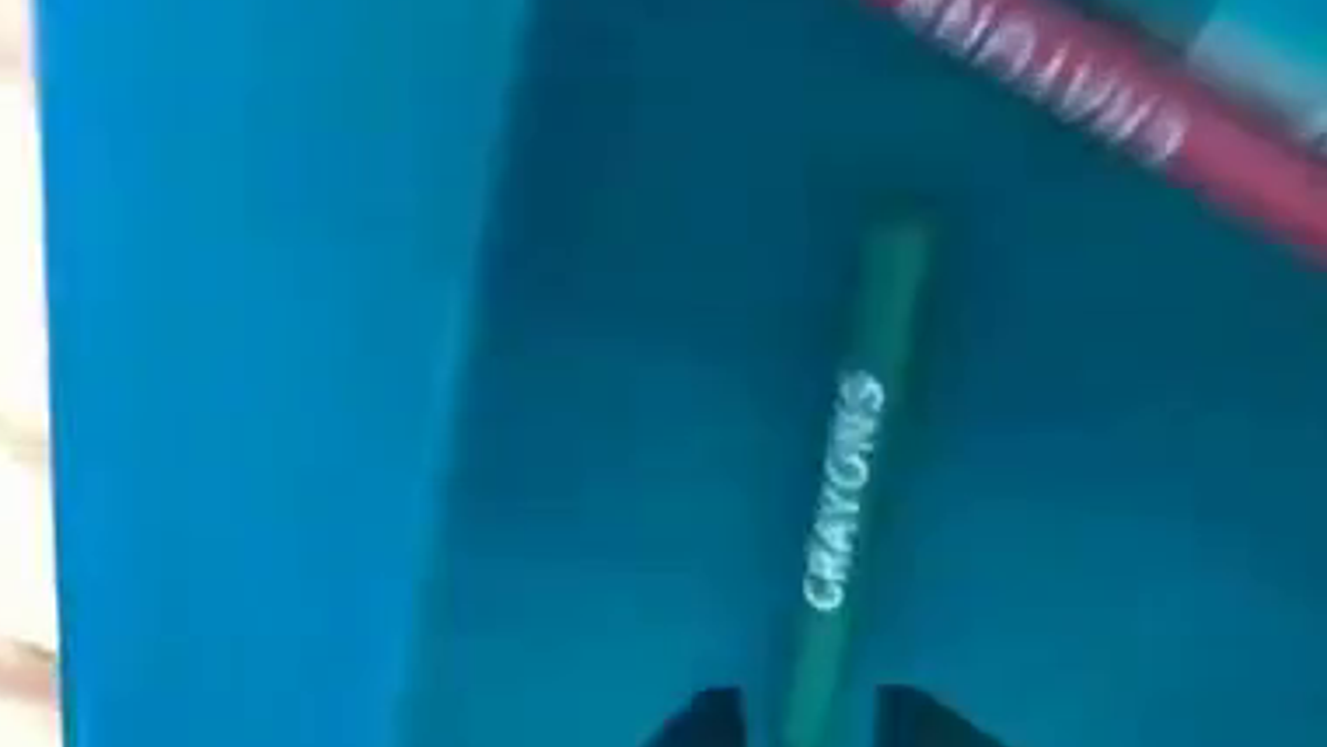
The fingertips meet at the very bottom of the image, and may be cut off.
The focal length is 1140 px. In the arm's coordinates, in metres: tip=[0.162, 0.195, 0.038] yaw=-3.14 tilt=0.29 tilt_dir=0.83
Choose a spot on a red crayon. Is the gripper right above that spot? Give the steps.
Red crayon: at (1150, 123)
Where the gripper would land: (868, 495)
Offset right in the image ~ 0.025 m
Offset up in the image ~ 0.048 m
Image right, in the arm's axes = (cos(yaw), sin(yaw)) = (cos(-3.14), sin(-3.14)) = (-1.000, -0.002)
Image up, in the arm's axes = (-sin(yaw), cos(yaw)) = (0.002, -1.000)
Move = offset right * image right + offset up * image up = 0.025 * (-1.000, -0.002) + 0.048 * (0.002, -1.000) = (-0.025, -0.048) m
New position = tip + move = (0.162, 0.195) + (-0.025, -0.048) = (0.137, 0.147) m
Distance to move = sqrt((-0.025)**2 + (-0.048)**2) = 0.054 m
Lined up (within 0.02 m)? 0.054 >= 0.02, so no
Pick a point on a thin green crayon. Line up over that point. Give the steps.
Thin green crayon: at (839, 507)
Where the gripper would land: (868, 495)
Offset right in the image ~ -0.004 m
Offset up in the image ~ -0.002 m
Image right, in the arm's axes = (cos(yaw), sin(yaw)) = (cos(-3.14), sin(-3.14)) = (-1.000, -0.002)
Image up, in the arm's axes = (-sin(yaw), cos(yaw)) = (0.002, -1.000)
Move = offset right * image right + offset up * image up = -0.004 * (-1.000, -0.002) + (-0.002) * (0.002, -1.000) = (0.004, 0.002) m
New position = tip + move = (0.162, 0.195) + (0.004, 0.002) = (0.166, 0.197) m
Distance to move = sqrt(0.004**2 + 0.002**2) = 0.004 m
Already lined up (within 0.02 m)? 0.004 < 0.02, so yes
